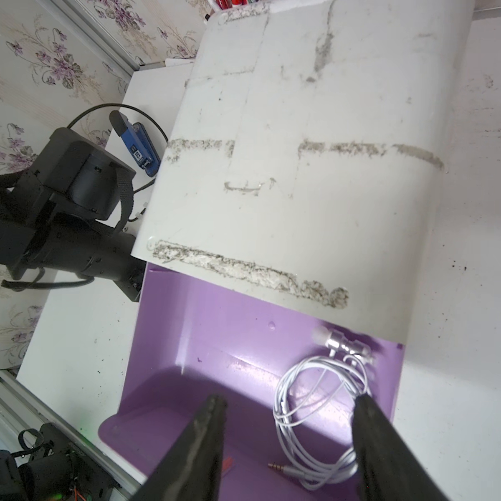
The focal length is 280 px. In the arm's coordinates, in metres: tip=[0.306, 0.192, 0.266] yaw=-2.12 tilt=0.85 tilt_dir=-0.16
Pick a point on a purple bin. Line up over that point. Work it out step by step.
Purple bin: at (217, 341)
Spot straight below the gripper: (344, 379)
Error right in the image ≈ -0.111 m
Error up in the image ≈ 0.020 m
Image right, in the arm's axes = (cos(yaw), sin(yaw)) = (cos(-2.12), sin(-2.12)) = (-0.522, -0.853)
Image up, in the arm's axes = (-sin(yaw), cos(yaw)) = (0.853, -0.522)
Move = error right × image right + error up × image up = -0.111 × (-0.522, -0.853) + 0.020 × (0.853, -0.522) = (0.075, 0.084) m
Goal = tip + move = (0.306, 0.192) + (0.075, 0.084) = (0.381, 0.276) m
Length of the move = √(0.075² + 0.084²) = 0.113 m
Lined up to begin with (within 0.02 m)? 0.113 ≥ 0.02, so no
